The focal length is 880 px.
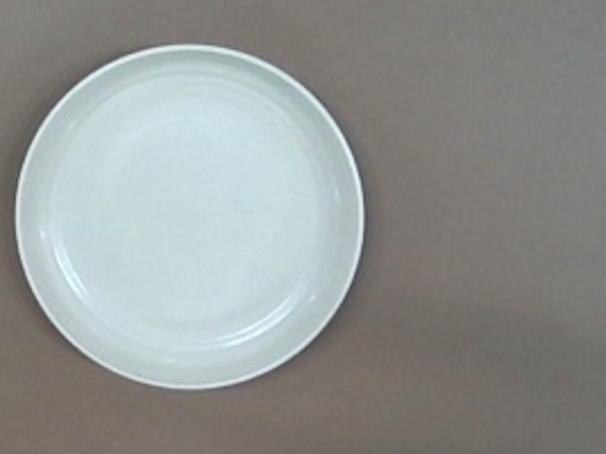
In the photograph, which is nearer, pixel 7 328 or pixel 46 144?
pixel 46 144

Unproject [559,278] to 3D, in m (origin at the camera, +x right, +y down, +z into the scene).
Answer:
(0.152, 0.032, 0.552)

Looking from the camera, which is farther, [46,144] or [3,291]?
[3,291]

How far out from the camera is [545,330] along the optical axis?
0.557 m

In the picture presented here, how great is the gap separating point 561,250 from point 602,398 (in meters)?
0.101

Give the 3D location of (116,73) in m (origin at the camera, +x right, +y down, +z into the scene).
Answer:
(-0.103, -0.084, 0.485)

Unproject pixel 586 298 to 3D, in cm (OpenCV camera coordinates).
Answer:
(17.0, 4.5, 55.6)

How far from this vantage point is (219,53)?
48.4 centimetres

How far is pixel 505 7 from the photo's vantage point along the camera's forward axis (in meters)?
0.519

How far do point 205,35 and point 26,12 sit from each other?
0.102 metres

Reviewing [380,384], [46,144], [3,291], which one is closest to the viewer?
[46,144]

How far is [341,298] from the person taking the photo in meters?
0.514

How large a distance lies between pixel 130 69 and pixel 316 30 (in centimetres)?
10.7

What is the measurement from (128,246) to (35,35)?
0.132 m

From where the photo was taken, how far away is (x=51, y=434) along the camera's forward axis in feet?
1.772

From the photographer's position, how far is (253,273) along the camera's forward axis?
0.529 meters

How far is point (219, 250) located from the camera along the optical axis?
0.524m

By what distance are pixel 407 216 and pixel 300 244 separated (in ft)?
0.214

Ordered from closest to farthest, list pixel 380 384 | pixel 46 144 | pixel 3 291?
pixel 46 144
pixel 3 291
pixel 380 384

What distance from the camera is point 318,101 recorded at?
1.699 ft

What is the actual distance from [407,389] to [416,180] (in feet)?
0.429

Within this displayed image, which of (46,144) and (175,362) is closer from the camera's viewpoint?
(46,144)

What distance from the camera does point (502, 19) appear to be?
0.520 m
